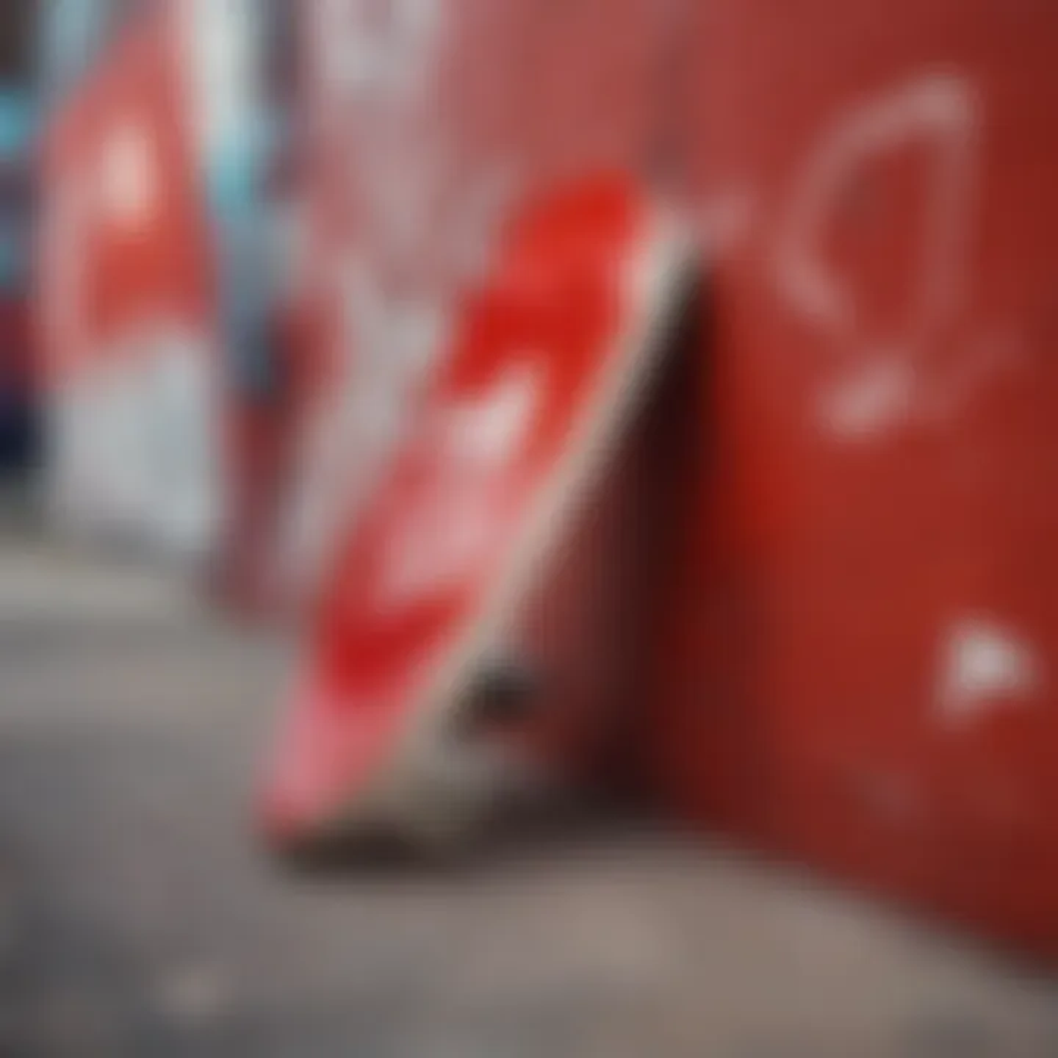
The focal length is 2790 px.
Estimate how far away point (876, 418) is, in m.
2.556
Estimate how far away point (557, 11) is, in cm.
316.7
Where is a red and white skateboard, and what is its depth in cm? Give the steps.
Position in the image: (485, 540)
Opposite edges: (368, 828), (632, 187)
Size in pixels = sqrt((632 - 368)^2 + (828 - 187)^2) = 693 px
Physical size: about 72.0 cm
Depth = focal length * physical size / size in pixels = 2790 * 72.0 / 693 = 289.9 cm
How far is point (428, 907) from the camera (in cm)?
260.0
